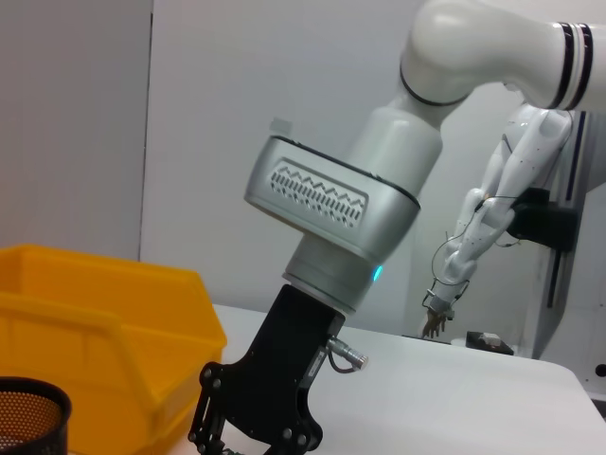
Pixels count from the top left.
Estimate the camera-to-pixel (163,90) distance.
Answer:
83.0cm.
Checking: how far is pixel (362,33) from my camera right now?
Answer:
76.9cm.
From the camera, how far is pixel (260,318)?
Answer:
78.8cm.
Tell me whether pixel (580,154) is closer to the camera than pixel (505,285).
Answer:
Yes.
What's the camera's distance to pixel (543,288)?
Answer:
200.8cm.
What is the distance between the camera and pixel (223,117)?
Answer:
82.1cm.
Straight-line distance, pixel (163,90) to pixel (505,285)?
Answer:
196.1cm.
